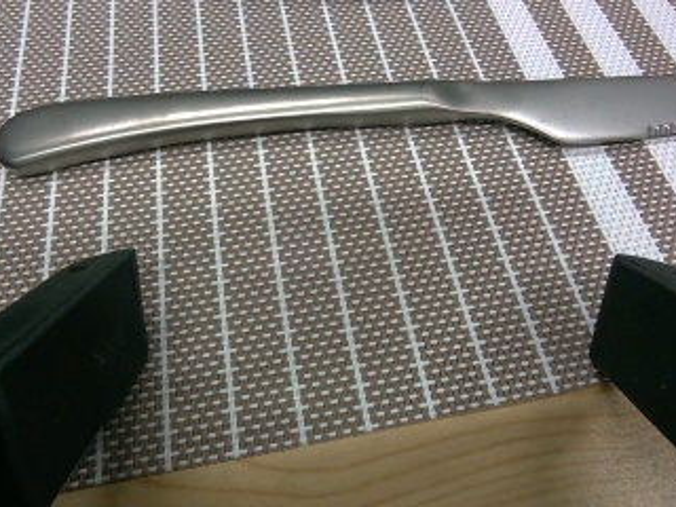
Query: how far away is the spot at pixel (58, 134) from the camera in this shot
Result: 10.6cm.
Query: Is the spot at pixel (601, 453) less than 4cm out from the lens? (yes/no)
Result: No.
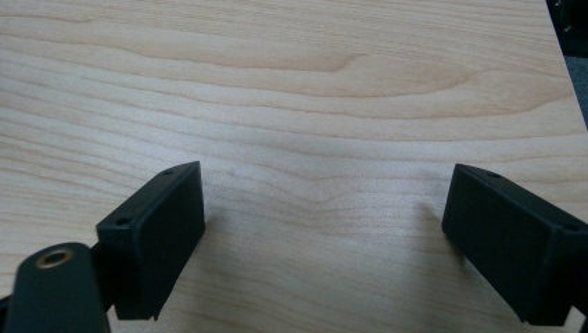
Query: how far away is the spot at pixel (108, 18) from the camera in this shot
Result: 15.1cm.
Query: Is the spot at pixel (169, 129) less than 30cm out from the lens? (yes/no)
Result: Yes.
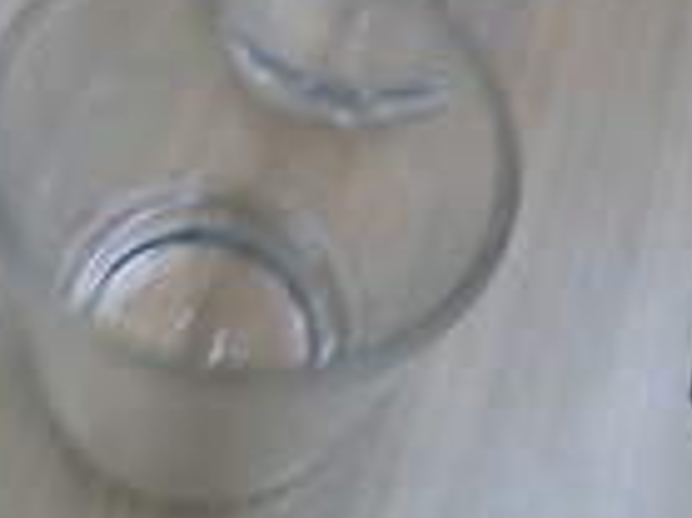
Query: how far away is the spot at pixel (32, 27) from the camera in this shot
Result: 14.8cm.
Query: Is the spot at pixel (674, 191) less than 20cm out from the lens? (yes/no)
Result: No.
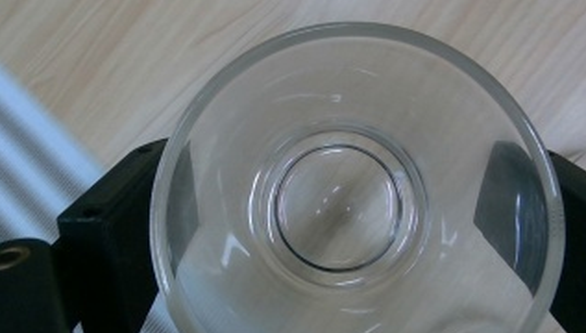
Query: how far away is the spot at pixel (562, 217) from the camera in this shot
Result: 7.4cm.
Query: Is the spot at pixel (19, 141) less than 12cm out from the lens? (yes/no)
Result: No.
